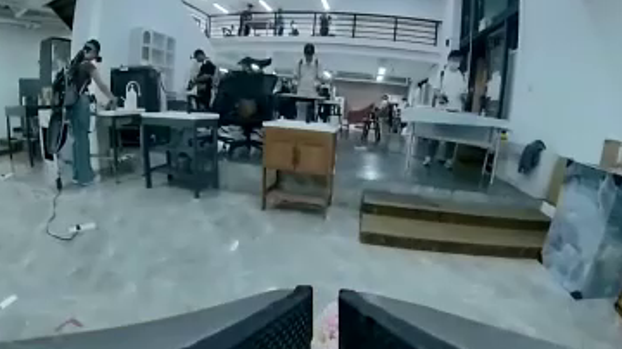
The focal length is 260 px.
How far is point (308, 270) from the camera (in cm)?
149.2
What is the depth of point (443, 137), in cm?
305.3
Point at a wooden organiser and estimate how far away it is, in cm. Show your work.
Location: (296, 147)
Endpoints: (263, 164), (334, 164)
Size in pixels = 334 − 263 = 71 px
True size ≈ 61.5 cm
Distance from the camera = focal length × true size ÷ size in pixels = 260 × 61.5 ÷ 71 = 225.2 cm
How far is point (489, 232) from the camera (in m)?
1.900
